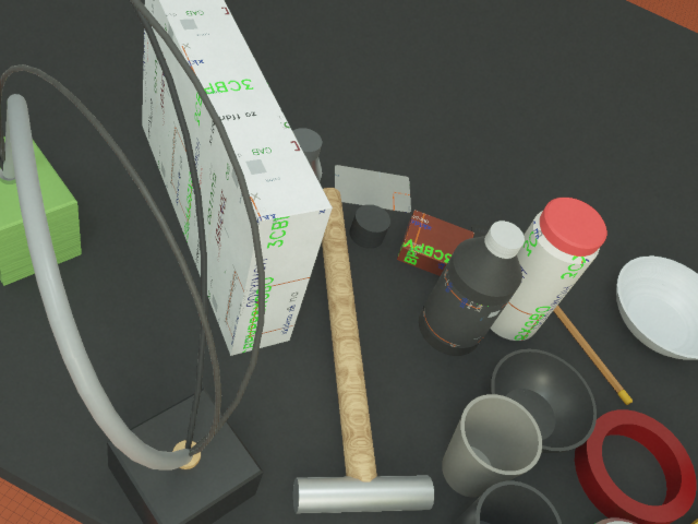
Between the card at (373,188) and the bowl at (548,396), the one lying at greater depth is the card.
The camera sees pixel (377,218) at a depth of 768 millimeters.
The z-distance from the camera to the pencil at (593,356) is 751 millimeters.
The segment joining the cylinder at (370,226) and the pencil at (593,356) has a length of 258 millimeters.
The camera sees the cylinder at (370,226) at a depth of 760 millimeters.
